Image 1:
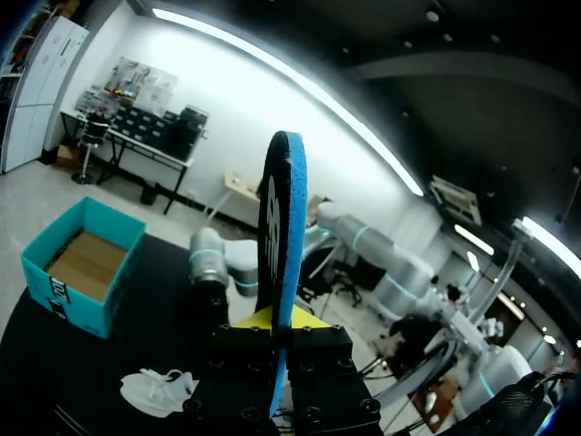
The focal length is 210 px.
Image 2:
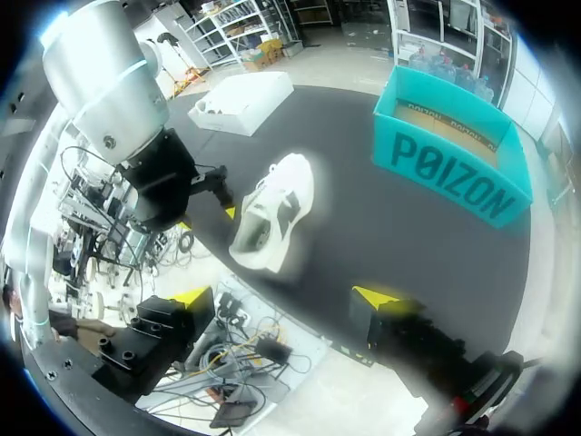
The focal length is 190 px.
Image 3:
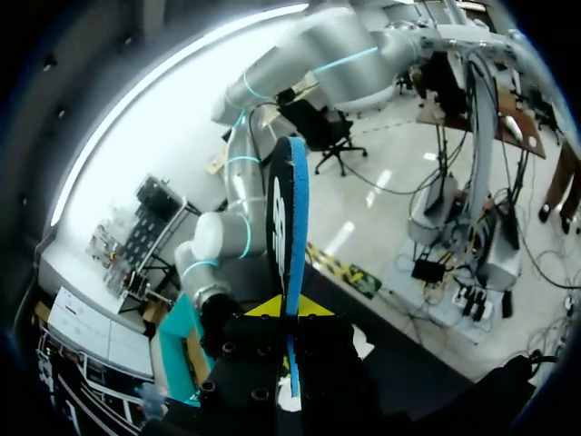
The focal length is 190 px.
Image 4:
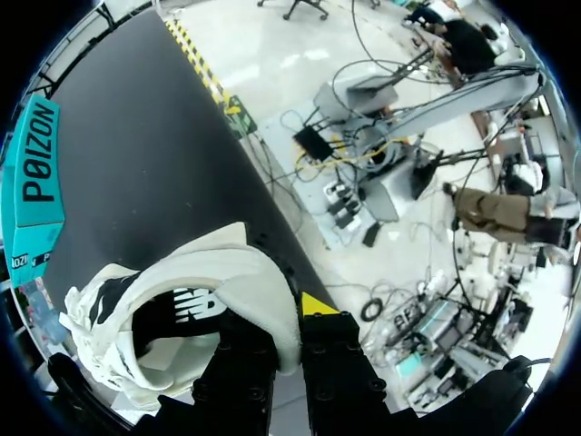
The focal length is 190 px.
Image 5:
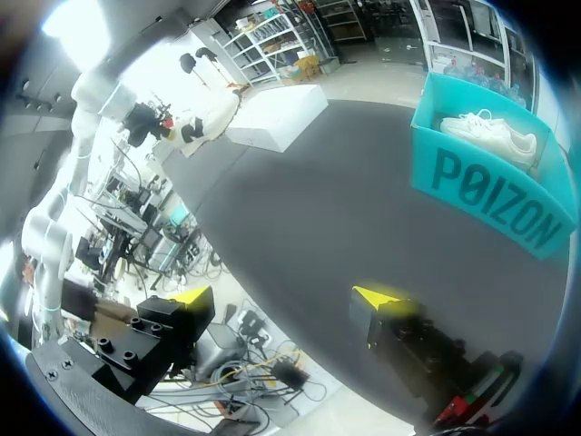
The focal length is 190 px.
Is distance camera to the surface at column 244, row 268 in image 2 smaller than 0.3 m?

no

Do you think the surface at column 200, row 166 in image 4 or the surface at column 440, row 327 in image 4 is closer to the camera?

the surface at column 200, row 166 in image 4

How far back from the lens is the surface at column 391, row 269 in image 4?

roughly 1.22 m

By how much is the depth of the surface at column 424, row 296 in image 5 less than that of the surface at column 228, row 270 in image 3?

0.60 m

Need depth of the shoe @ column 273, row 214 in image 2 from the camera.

roughly 0.35 m

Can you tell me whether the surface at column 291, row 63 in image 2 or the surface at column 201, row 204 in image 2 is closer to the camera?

the surface at column 201, row 204 in image 2

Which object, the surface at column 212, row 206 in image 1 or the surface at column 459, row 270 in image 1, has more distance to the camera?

the surface at column 459, row 270 in image 1

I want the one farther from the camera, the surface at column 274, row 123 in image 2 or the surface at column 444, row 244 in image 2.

the surface at column 274, row 123 in image 2

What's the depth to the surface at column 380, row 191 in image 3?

roughly 1.60 m

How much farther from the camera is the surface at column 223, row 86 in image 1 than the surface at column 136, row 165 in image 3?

0.43 m

